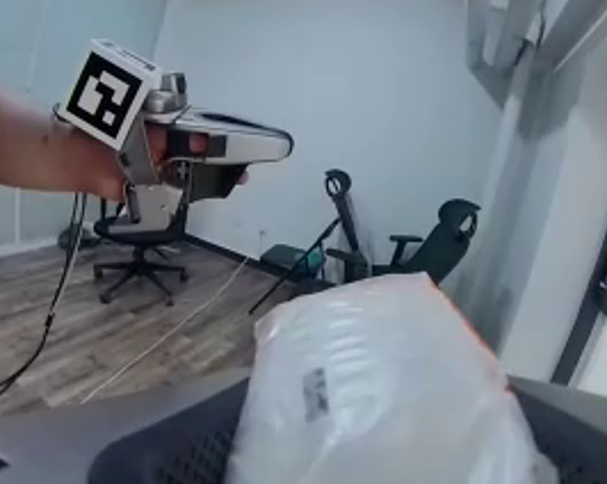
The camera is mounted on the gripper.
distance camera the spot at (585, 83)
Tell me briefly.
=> I'd estimate 3.1ft.
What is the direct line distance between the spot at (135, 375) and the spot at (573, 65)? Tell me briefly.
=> The distance is about 8.3ft.
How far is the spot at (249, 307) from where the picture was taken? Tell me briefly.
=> Looks like 8.1ft.
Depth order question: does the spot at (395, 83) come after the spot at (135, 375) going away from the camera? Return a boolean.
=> true
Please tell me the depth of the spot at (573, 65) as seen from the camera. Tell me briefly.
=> It's about 3.7ft away.
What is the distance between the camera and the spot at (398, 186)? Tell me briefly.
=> Around 7.9ft.
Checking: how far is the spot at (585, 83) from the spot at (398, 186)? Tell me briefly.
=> Straight line: 5.0ft.
